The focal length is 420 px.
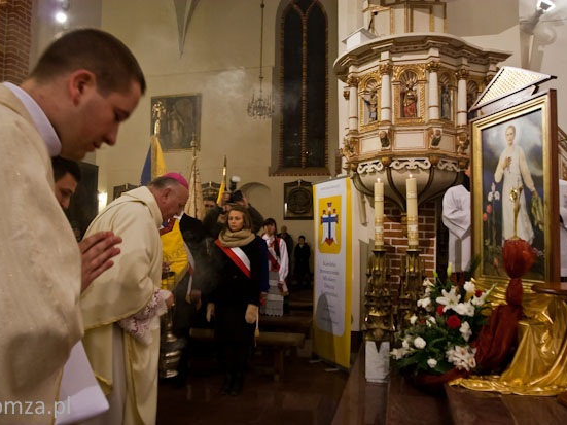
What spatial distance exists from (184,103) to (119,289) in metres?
8.99

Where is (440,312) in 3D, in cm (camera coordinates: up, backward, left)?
(-64, -269, -101)

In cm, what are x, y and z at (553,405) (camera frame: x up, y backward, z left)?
(-87, -190, -121)

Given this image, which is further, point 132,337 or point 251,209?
point 251,209

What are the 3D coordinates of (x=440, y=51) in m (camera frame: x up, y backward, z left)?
(1.55, -4.05, -1.52)

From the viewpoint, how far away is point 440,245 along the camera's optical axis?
4.73 m

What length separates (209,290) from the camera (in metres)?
3.95

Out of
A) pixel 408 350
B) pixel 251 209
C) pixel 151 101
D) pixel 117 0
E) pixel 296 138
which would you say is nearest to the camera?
pixel 408 350

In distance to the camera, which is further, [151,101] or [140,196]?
[151,101]

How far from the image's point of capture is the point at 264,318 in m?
5.54

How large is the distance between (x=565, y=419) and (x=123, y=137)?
853 cm

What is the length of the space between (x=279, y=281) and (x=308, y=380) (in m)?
1.78

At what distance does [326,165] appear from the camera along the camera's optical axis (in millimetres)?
11684

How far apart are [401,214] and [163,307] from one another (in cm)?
317

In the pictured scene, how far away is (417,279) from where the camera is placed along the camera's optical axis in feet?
11.3

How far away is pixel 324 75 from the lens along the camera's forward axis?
1164 cm

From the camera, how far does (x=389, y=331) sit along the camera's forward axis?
3.41 m

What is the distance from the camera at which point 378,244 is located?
3.55 m

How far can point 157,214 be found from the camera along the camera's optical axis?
227cm

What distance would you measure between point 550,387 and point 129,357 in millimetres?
2071

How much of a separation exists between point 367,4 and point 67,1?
10.8 ft

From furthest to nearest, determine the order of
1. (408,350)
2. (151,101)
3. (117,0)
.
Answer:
(151,101), (117,0), (408,350)

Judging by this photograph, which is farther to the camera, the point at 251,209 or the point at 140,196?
the point at 251,209
